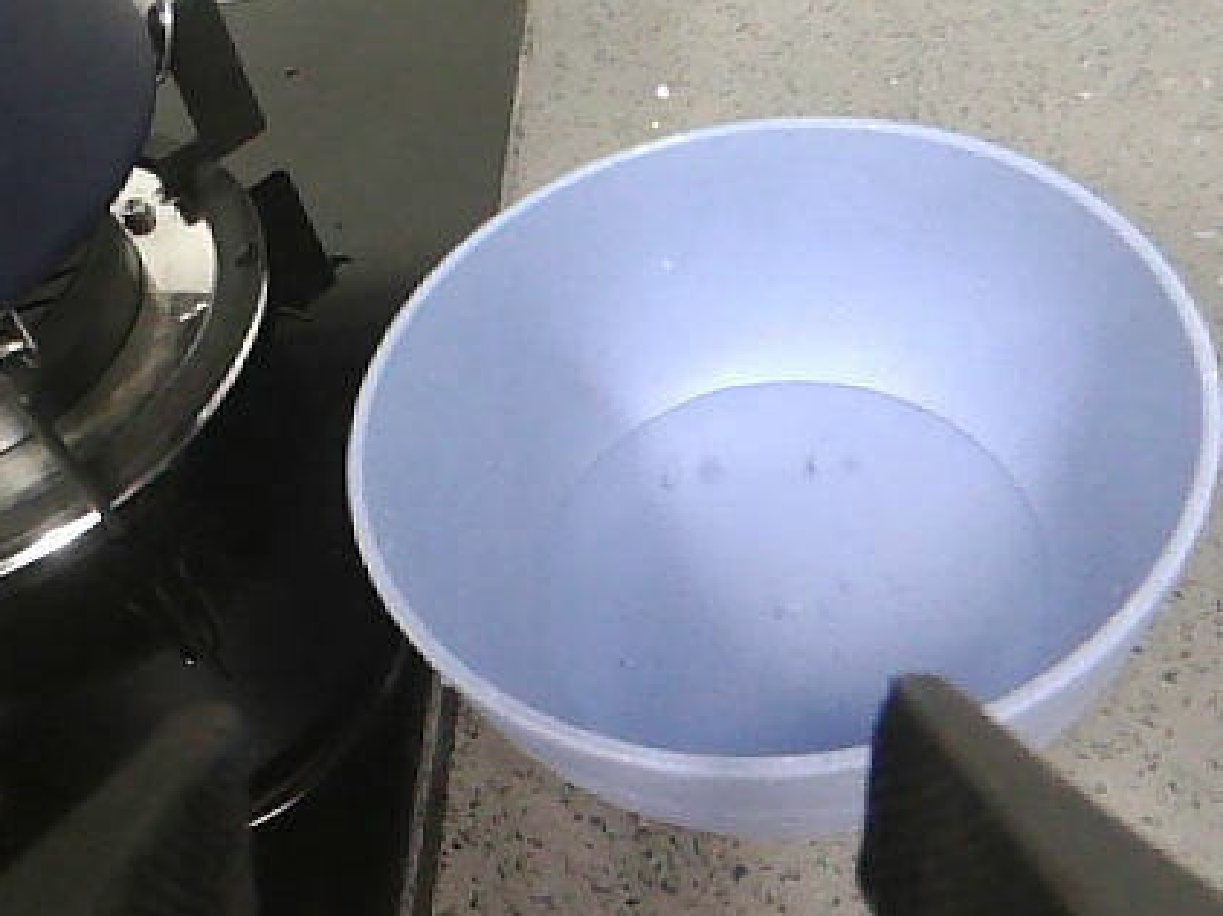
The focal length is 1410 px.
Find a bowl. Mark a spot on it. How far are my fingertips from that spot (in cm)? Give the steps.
Where the fingertips would meet: pixel (570, 792), depth ≈ 11.7 cm
Bowl: pixel (786, 415), depth ≈ 32.6 cm
Ahead = object depth - fingertip depth = 32.6 - 11.7 = 20.9 cm
Right of the fingertips ≈ 5.1 cm
Down from the fingertips ≈ -3.0 cm
Straight-line distance = √(ahead² + right² + down²) = √(20.9² + 5.1² + (-3.0)²) = 21.7 cm
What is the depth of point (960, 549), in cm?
29.4
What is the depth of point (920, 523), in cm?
30.1
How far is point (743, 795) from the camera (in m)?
0.209
